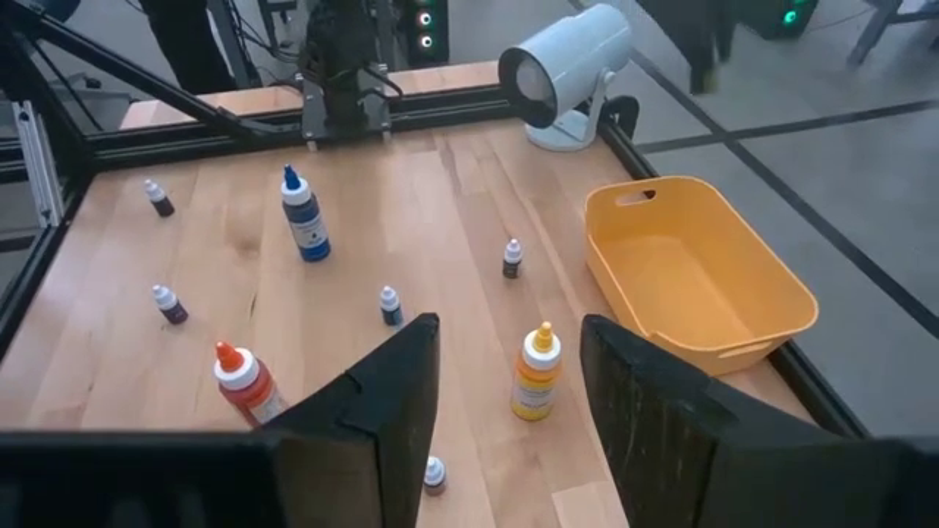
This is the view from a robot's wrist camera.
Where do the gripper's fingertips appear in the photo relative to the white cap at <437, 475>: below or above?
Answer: above
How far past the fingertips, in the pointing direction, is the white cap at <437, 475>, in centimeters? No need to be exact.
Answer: roughly 18 cm
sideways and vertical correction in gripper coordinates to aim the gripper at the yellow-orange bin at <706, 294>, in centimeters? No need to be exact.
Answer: 23 cm right, 15 cm down
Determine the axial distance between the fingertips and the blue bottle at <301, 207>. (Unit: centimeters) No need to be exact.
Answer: roughly 37 cm
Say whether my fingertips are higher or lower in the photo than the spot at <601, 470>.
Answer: higher
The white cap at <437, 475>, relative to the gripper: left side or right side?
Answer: left
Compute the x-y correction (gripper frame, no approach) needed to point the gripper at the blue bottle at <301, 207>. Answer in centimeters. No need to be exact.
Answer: 18 cm left, 6 cm down
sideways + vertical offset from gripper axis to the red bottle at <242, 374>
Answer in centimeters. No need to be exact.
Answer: 17 cm left, 14 cm down
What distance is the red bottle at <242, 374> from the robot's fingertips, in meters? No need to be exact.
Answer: roughly 0.29 m
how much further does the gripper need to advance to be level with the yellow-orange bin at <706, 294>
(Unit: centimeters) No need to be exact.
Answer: roughly 35 cm
